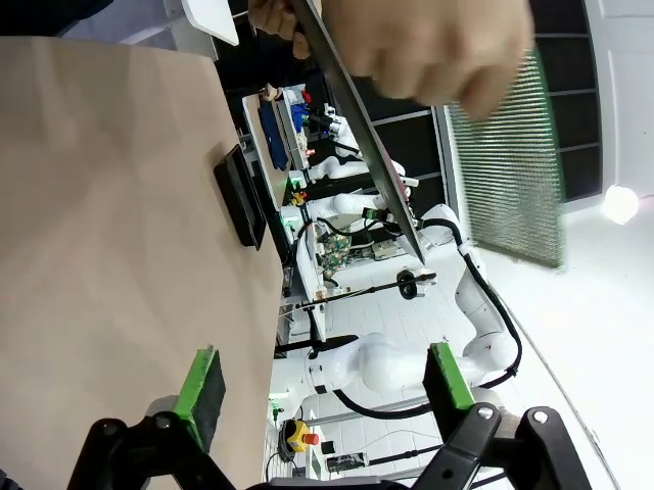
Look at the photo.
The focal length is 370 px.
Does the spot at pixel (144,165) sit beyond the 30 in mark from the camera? No
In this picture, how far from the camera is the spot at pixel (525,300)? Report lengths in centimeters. I'd say 370.1 cm.
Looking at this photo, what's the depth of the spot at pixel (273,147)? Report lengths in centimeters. I'd say 201.4 cm.
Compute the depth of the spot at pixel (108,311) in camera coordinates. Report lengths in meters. That's 0.265 m.
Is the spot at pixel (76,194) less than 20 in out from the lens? Yes
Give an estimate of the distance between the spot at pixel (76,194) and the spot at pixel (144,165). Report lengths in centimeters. Estimated: 14.1 cm.
